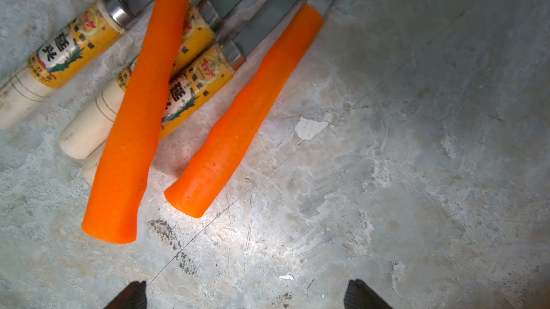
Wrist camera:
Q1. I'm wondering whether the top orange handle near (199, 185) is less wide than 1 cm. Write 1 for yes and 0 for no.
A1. 0

